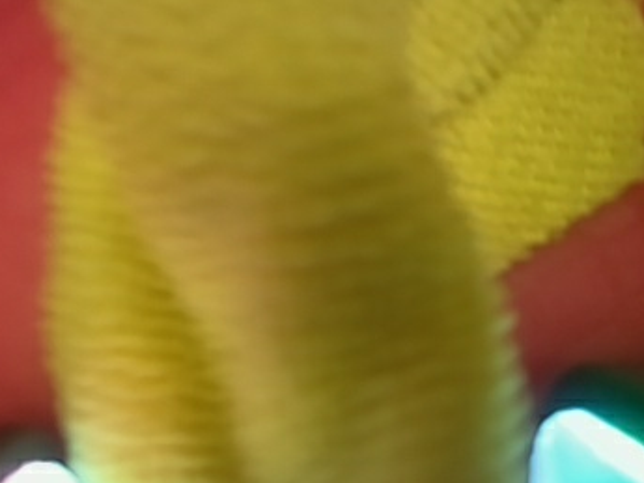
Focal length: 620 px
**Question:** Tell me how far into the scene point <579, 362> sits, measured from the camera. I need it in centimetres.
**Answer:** I'd estimate 7.0 centimetres.

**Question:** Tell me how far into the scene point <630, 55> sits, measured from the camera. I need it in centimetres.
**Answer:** I'd estimate 7.4 centimetres.

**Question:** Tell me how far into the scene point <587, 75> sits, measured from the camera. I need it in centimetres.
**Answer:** I'd estimate 7.3 centimetres.

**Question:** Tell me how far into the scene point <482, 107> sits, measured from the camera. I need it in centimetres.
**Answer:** I'd estimate 7.2 centimetres.

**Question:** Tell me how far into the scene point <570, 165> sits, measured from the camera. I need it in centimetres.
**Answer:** I'd estimate 7.2 centimetres.

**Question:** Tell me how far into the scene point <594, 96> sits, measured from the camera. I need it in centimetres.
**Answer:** I'd estimate 7.3 centimetres.

